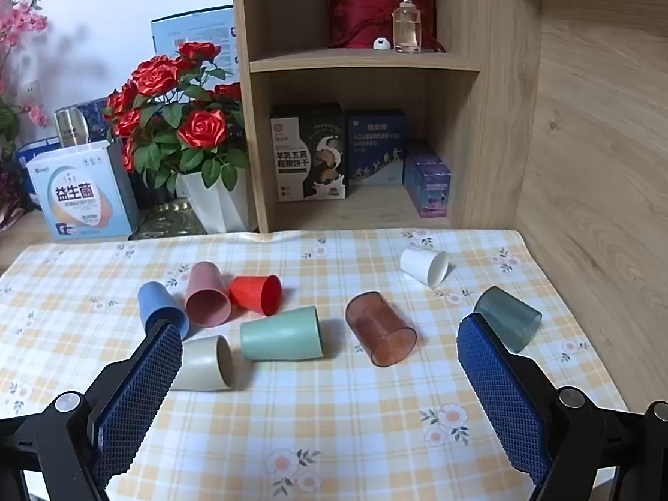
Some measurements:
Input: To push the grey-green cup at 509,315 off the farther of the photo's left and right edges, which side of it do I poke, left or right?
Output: right
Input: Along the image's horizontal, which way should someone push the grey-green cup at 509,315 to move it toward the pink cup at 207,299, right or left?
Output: left
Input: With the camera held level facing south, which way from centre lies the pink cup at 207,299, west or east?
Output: east
